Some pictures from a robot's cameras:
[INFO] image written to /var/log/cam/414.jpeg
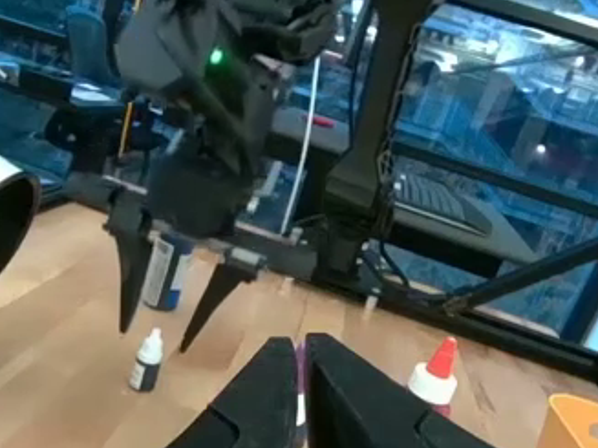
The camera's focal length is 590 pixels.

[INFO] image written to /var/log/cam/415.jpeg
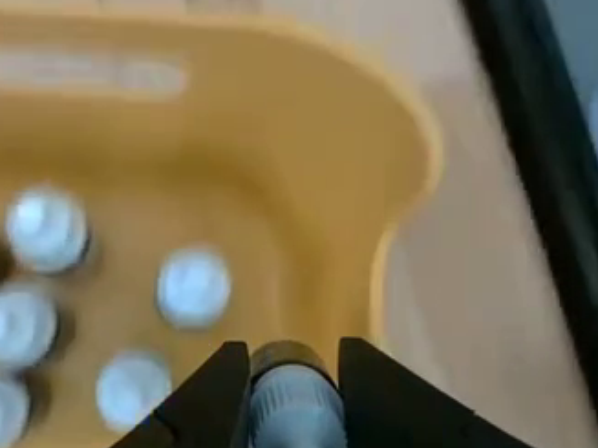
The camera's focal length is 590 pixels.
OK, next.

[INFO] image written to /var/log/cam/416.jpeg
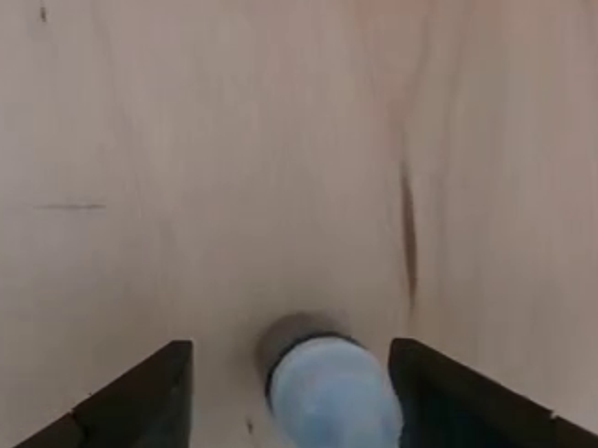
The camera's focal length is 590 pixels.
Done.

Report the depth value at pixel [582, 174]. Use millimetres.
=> 126 mm
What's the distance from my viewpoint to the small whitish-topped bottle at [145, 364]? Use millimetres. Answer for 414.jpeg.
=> 415 mm
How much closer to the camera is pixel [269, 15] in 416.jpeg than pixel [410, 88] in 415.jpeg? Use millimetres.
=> 95 mm
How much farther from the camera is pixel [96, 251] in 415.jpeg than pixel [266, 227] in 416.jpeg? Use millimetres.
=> 58 mm
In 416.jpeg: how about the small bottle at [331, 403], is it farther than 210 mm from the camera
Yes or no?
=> no
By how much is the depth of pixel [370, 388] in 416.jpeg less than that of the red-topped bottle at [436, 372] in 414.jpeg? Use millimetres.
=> 289 mm
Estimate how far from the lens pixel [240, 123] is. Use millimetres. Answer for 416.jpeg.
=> 116 mm
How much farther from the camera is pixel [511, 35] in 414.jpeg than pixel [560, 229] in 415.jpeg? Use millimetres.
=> 2582 mm
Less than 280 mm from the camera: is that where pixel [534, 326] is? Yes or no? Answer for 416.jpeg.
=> yes
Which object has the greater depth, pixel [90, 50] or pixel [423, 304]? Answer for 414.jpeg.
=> pixel [90, 50]
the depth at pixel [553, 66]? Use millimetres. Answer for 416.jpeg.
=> 125 mm
